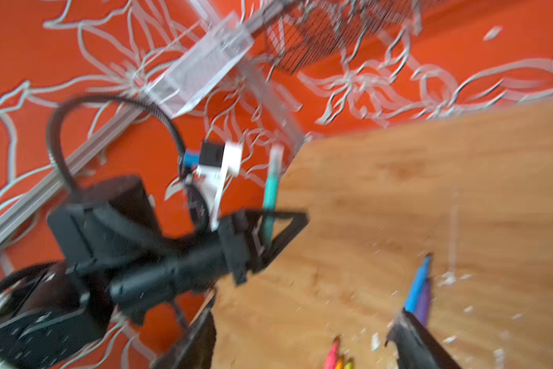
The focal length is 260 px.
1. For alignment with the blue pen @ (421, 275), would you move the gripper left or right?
Right.
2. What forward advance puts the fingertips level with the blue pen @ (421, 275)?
0.229 meters.
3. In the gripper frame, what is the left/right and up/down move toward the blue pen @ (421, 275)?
0.181 meters to the right, 0.219 meters down.
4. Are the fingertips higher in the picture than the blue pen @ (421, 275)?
No.
